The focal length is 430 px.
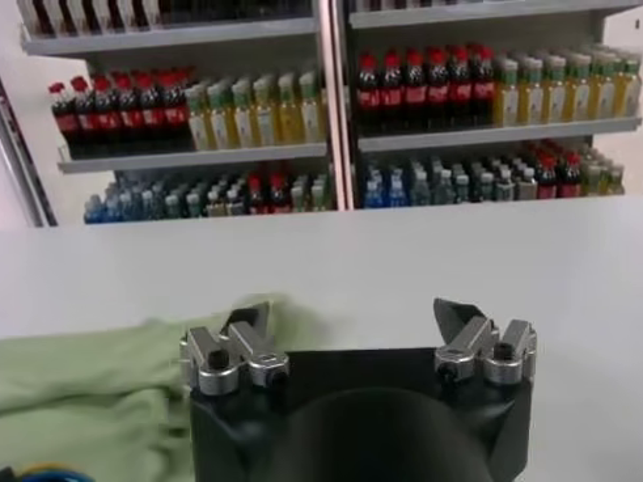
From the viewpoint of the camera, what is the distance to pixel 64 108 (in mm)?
1435

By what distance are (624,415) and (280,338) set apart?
0.249 metres

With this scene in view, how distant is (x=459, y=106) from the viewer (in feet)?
4.319

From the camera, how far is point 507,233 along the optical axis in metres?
0.485

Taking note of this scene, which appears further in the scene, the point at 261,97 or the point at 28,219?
the point at 28,219

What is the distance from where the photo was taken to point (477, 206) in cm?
56.5

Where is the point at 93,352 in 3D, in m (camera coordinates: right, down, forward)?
(-0.185, 0.091, 0.367)

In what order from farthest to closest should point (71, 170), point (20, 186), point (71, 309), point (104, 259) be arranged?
point (20, 186)
point (71, 170)
point (104, 259)
point (71, 309)

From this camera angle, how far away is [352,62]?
127.3cm

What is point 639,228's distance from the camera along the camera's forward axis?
0.460 meters

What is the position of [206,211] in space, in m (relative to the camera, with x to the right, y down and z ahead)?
(-0.399, -0.103, 1.550)

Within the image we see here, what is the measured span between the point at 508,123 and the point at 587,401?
48.06 inches

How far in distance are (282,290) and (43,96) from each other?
2.260 m

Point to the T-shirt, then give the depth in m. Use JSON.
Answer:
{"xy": [63, 392], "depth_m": 0.331}

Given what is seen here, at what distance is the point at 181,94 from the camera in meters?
1.395

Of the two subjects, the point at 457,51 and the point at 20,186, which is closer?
the point at 457,51

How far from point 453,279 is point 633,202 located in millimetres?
315

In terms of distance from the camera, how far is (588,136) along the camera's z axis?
1.550 meters
